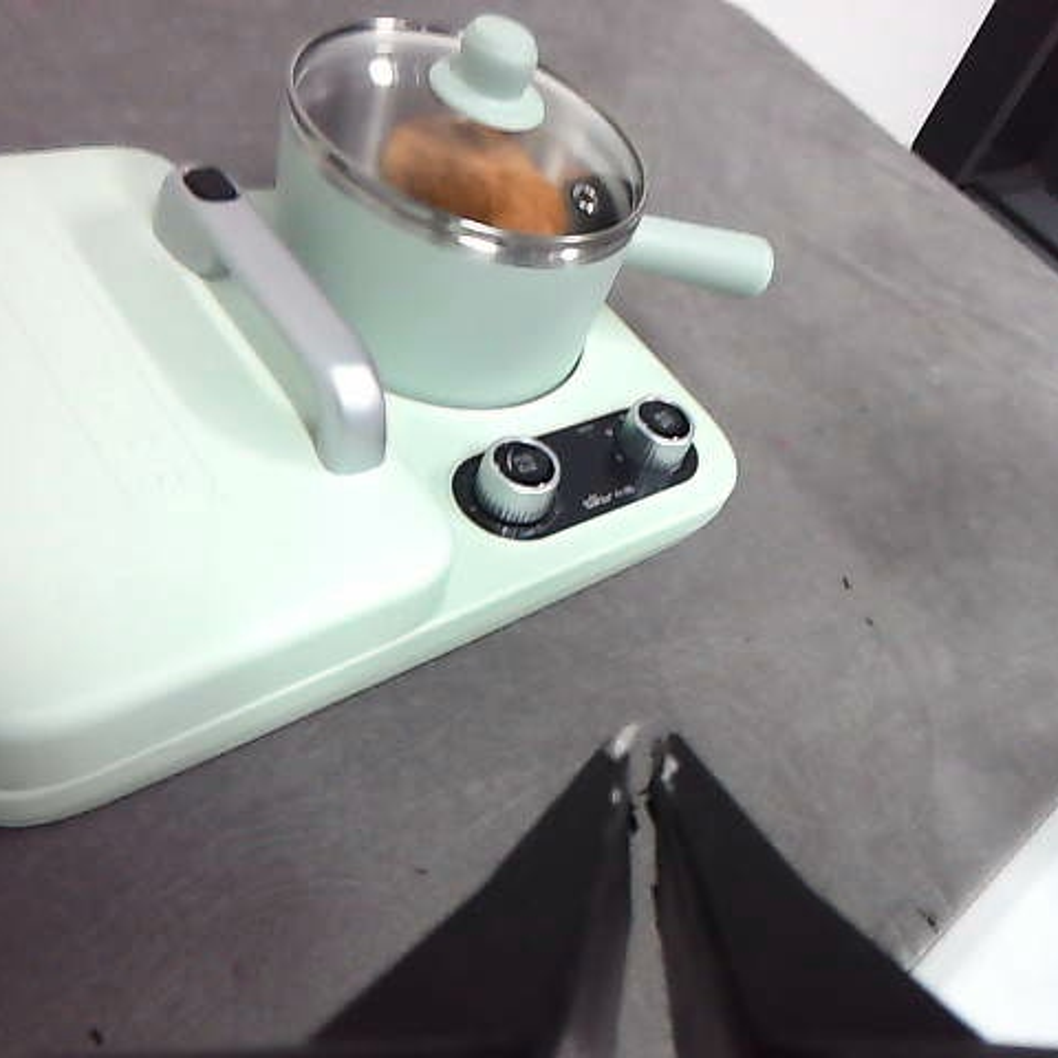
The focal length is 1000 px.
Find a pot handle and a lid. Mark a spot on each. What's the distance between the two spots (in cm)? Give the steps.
Pot handle: at (730, 263), depth: about 50.1 cm
Lid: at (446, 131), depth: about 41.6 cm
Offset in the image plane: about 12.9 cm
Depth offset = 50.1 - 41.6 = 8.5 cm
Distance = sqrt(offset in the image plane^2 + depth offset^2) = sqrt(12.9^2 + 8.5^2) = 15.4 cm
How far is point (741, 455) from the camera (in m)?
0.60
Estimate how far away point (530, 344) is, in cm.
43.7
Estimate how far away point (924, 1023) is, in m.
0.07
